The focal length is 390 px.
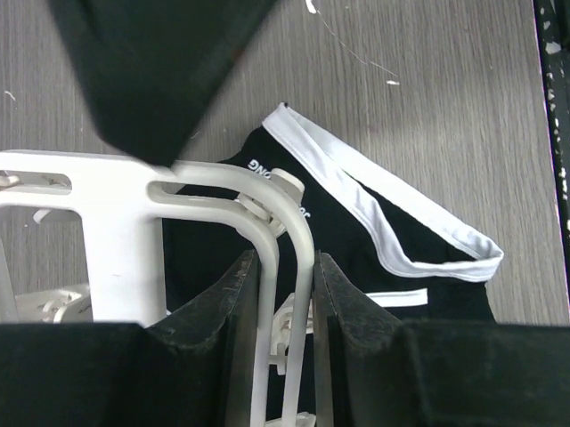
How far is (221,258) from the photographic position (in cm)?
26.6

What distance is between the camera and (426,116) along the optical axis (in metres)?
0.258

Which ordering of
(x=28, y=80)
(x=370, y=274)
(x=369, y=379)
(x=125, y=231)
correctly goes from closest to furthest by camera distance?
(x=369, y=379)
(x=125, y=231)
(x=370, y=274)
(x=28, y=80)

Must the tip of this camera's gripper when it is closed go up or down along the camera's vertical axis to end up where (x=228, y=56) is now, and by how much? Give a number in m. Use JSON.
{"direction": "up", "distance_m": 0.041}

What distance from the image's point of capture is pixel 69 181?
0.128 m

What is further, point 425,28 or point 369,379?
point 425,28

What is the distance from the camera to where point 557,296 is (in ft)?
0.775

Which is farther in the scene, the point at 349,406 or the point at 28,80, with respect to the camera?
the point at 28,80

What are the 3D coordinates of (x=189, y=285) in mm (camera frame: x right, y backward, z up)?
(-67, -269, -50)

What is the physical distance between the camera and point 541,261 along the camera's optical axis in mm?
239

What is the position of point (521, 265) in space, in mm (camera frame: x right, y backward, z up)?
(150, -241, -33)

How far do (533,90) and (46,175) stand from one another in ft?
0.920

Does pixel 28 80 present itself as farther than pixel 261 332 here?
Yes

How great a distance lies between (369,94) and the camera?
0.871 feet

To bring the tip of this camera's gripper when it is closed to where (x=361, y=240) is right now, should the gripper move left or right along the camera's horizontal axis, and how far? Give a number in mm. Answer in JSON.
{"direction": "right", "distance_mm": 51}

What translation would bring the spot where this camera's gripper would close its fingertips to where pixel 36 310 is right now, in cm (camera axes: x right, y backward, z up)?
(-11.4, -2.7, -2.6)

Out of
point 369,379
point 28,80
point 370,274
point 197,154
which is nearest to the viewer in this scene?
point 369,379

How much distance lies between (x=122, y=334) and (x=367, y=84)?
26.1 cm

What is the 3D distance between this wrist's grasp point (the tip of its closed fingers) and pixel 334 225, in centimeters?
11.3

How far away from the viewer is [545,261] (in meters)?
0.239

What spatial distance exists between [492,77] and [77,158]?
255 mm

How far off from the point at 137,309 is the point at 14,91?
268mm

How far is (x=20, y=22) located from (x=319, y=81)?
9.85 inches

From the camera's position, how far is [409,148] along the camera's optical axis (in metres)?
0.258

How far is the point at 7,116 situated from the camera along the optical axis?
1.002 feet

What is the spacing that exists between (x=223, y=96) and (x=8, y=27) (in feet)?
0.643

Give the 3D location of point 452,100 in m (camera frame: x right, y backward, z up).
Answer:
(0.113, -0.257, 0.076)
